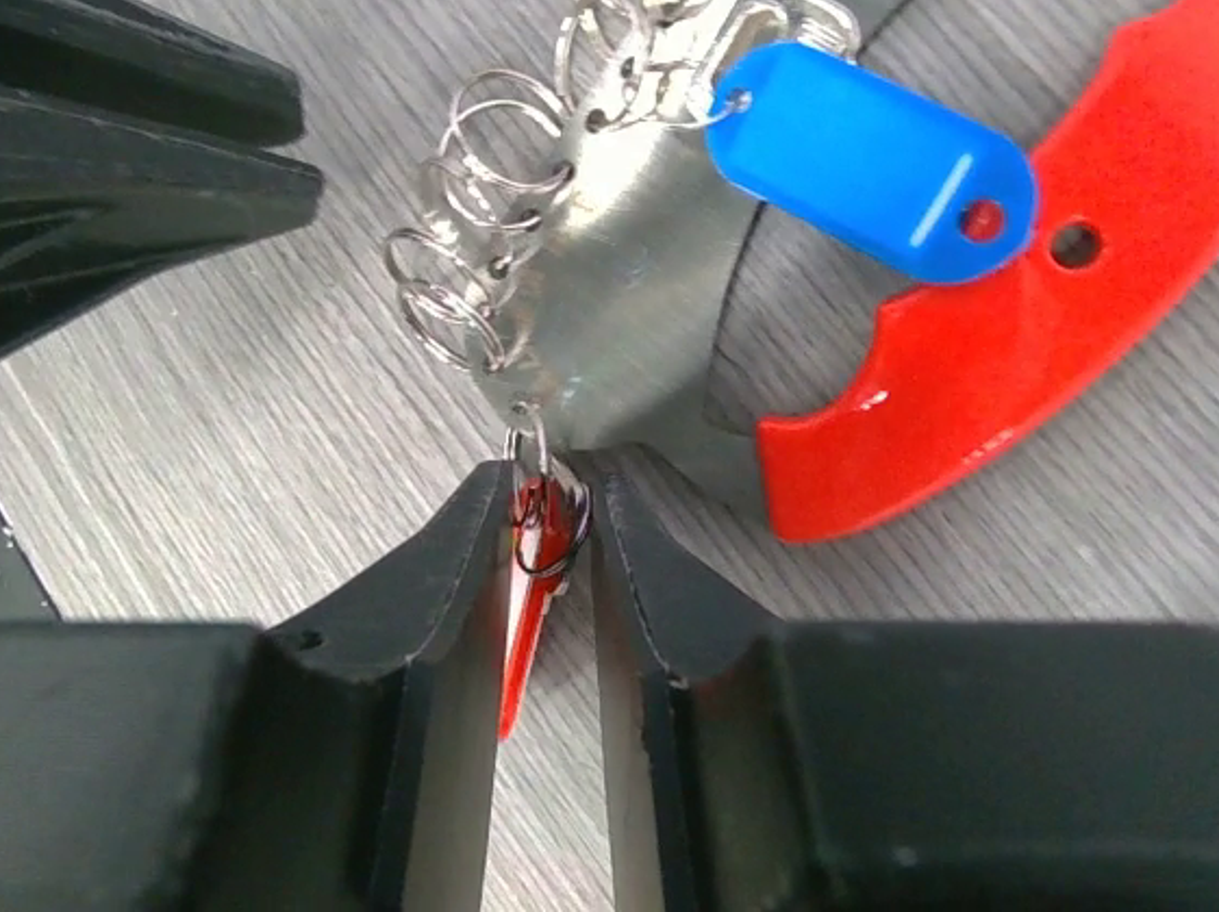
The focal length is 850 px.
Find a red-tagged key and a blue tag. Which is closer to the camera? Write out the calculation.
Red-tagged key: pixel (548, 530), depth ≈ 14.8 cm
Blue tag: pixel (876, 163), depth ≈ 11.9 cm
Compare the depths: 11.9 < 14.8
Answer: blue tag
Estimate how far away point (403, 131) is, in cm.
16.2
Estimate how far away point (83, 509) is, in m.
0.21
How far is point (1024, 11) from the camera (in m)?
0.12
